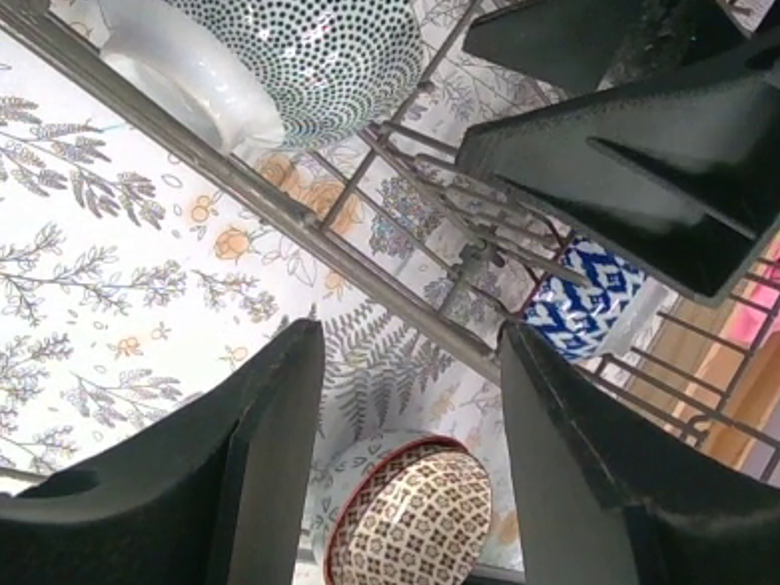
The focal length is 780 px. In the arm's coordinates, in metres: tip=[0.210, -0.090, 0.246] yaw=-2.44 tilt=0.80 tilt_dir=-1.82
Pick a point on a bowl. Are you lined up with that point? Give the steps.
Bowl: at (260, 18)
Where the gripper would land if it went straight down: (35, 80)
Offset right in the picture ≈ 0.026 m
Offset up in the picture ≈ 0.041 m
Picture right, in the arm's axes = (cos(yaw), sin(yaw)) = (cos(-2.44), sin(-2.44)) = (-0.764, -0.645)
Picture up, in the arm's axes = (-sin(yaw), cos(yaw)) = (0.645, -0.764)
Move = offset right × picture right + offset up × picture up = 0.026 × (-0.764, -0.645) + 0.041 × (0.645, -0.764) = (0.007, -0.048) m
Goal = tip + move = (0.210, -0.090) + (0.007, -0.048) = (0.217, -0.138) m
Length of the move = √(0.007² + (-0.048)²) = 0.049 m
Lined up (within 0.02 m)? 0.049 ≥ 0.02, so no
